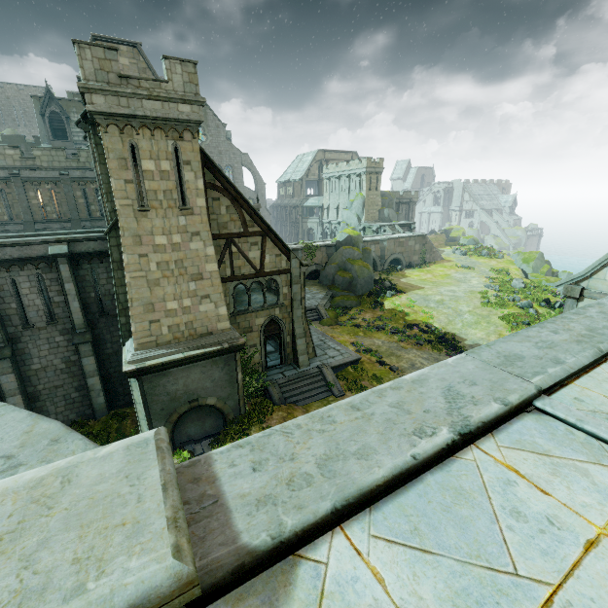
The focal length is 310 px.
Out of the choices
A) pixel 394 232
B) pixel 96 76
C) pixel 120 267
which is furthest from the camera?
pixel 394 232

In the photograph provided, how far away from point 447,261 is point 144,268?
166ft

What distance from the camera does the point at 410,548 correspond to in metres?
1.56

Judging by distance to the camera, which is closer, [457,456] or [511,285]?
[457,456]

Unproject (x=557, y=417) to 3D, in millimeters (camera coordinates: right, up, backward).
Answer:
(1961, -877, -2406)

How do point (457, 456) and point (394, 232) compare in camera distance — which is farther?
point (394, 232)

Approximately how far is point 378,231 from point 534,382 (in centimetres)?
5311

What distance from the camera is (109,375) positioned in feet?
57.7

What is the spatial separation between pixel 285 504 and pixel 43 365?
1971 cm

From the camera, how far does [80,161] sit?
2643cm

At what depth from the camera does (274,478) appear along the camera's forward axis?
1.78m

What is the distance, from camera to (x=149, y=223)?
42.6 ft

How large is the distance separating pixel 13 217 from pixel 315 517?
34.7 m

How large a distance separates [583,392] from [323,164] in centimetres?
7339

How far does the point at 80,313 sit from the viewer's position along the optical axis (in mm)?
15922

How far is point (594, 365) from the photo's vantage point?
308cm

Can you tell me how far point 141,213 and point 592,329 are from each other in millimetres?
14140

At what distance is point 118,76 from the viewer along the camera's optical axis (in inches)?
436

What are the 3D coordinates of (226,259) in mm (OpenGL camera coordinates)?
(-4291, 2485, -17210)

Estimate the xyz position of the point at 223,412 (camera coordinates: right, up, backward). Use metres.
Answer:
(-4.20, -5.68, -16.26)

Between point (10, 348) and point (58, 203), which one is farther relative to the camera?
point (58, 203)

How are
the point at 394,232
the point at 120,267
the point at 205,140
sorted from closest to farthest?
the point at 120,267 → the point at 394,232 → the point at 205,140

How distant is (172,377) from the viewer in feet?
47.2
